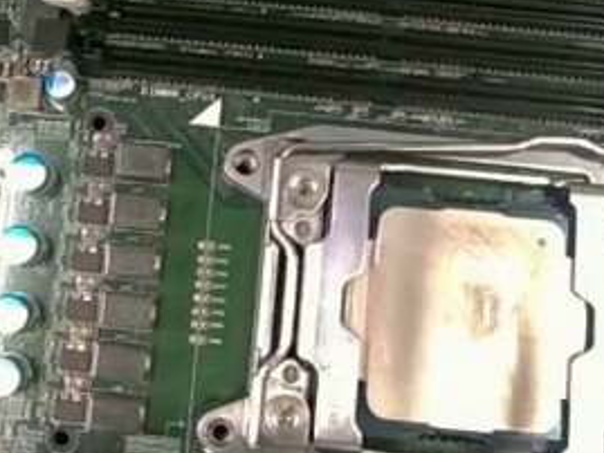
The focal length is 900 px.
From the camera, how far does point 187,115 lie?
7.44 inches

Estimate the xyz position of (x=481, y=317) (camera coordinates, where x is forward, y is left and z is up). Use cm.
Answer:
(18.5, -3.5, -1.8)

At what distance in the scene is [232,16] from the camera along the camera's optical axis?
0.19 metres

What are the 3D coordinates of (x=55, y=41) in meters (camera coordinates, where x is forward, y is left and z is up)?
(0.169, 0.048, 0.036)

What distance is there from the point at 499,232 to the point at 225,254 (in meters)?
0.06

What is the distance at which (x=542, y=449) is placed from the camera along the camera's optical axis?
188mm

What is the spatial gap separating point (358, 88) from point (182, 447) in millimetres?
83

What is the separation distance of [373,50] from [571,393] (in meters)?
0.08

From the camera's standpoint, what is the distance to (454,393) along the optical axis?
0.599ft

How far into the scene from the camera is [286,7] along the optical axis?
192mm

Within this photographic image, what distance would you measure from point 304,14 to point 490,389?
0.282 ft

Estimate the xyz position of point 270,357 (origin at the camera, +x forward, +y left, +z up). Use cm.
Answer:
(18.3, 0.7, -2.6)

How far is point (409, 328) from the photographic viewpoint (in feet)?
0.60

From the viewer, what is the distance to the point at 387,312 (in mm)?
183

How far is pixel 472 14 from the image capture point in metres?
0.20

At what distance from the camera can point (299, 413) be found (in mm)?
181

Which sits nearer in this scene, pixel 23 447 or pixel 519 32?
pixel 23 447

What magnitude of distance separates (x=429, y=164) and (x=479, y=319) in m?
0.03

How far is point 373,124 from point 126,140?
5.3cm
